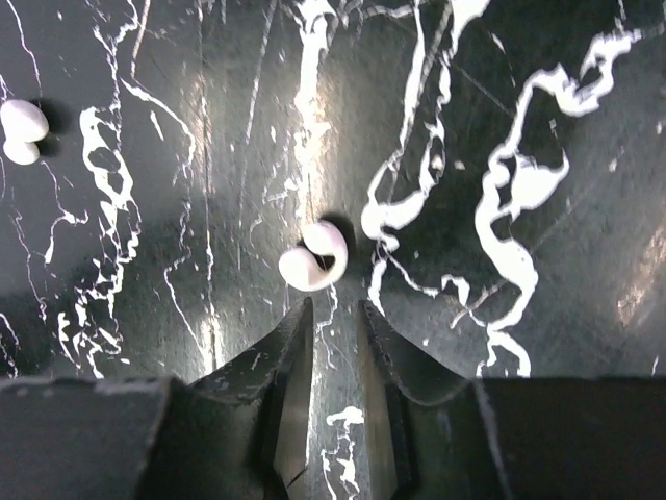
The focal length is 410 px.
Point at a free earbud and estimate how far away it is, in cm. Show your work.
Position in the image: (299, 268)
Endpoints: (293, 286), (341, 232)
Apparent span = sqrt((341 - 293)^2 + (286 - 232)^2) = 72 px
Actual span ≈ 2.9 cm
Depth = focal length * actual span / apparent span = 410 * 2.9 / 72 = 16.5 cm
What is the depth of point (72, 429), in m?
0.031
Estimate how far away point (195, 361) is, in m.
0.214
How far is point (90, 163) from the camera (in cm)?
18.2
